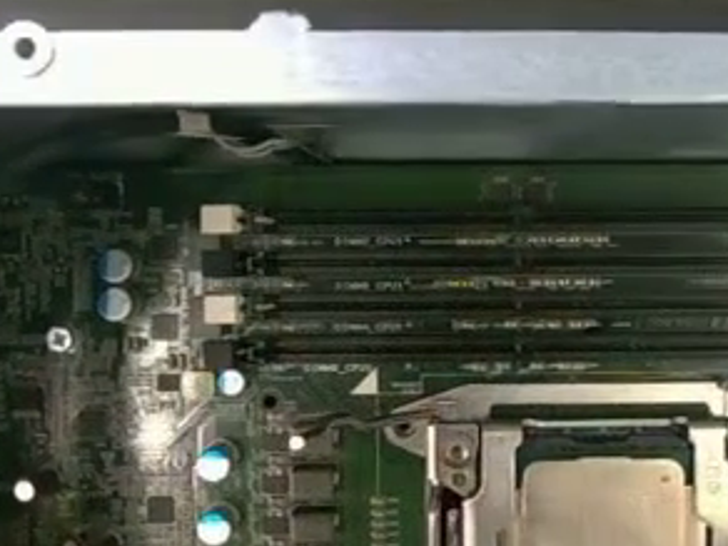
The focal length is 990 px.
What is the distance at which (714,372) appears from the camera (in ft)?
0.77

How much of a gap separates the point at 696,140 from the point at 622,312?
4.5cm

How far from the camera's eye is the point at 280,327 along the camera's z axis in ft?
0.78

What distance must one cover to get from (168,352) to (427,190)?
73mm

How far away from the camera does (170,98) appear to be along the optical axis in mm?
90

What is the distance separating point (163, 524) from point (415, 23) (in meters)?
0.18

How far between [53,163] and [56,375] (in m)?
0.05

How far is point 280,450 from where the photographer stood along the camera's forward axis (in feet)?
0.79

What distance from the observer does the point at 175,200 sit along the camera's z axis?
0.24m

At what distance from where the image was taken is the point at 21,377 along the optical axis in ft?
0.80

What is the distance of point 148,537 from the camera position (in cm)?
24.2

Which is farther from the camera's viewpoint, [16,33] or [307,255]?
[307,255]

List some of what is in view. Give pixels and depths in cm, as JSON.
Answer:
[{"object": "grey metal cpu cover", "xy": [594, 442], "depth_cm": 23.2}]

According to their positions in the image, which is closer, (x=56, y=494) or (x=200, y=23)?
(x=200, y=23)

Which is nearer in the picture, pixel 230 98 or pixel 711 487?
pixel 230 98

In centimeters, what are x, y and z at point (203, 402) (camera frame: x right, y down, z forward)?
(-3.8, 3.1, 24.1)

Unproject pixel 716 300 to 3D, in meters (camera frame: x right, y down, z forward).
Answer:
(0.085, 0.007, 0.233)

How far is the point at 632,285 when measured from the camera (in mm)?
234
